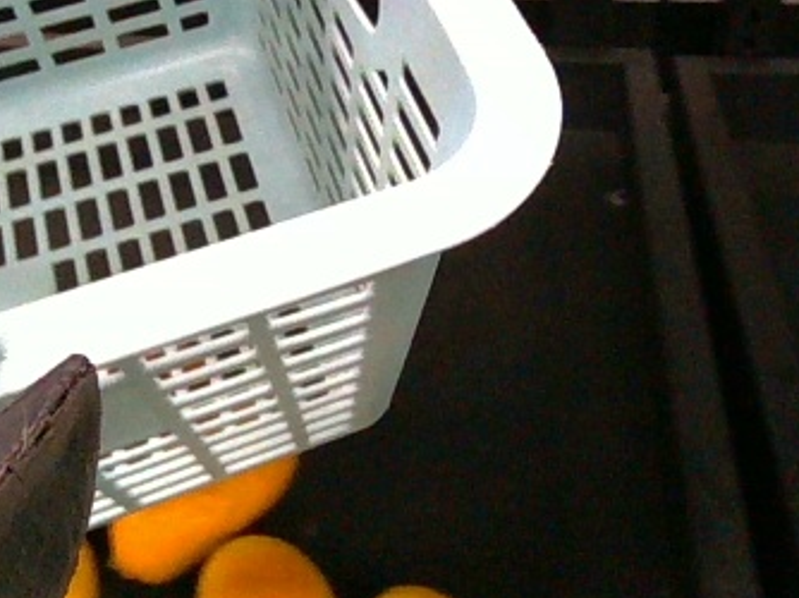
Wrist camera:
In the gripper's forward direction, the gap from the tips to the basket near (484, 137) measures 9 cm.
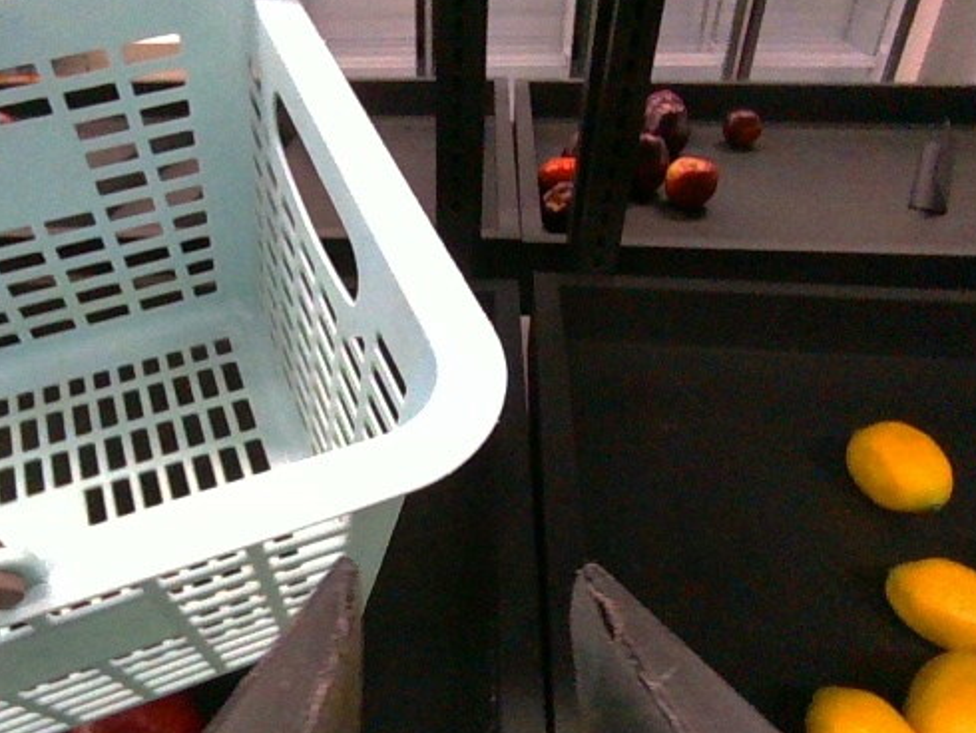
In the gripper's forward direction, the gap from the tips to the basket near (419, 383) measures 12 cm.
